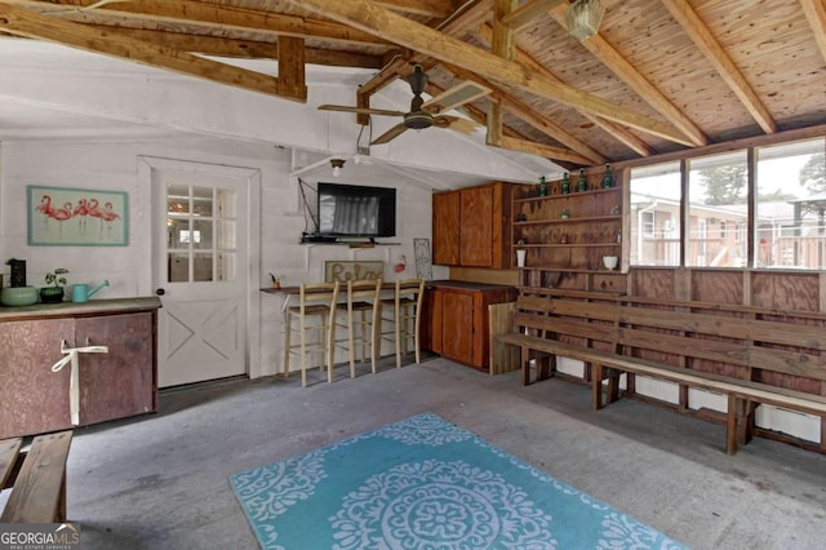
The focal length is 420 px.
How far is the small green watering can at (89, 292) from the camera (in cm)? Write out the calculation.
Edge pixels: (71, 290), (108, 285)
True span ≈ 30.9 cm
Apparent span = √((108 − 71)² + (290 − 285)²) = 37 px
Depth = focal length × true span / apparent span = 420 × 30.9 / 37 = 350.8 cm
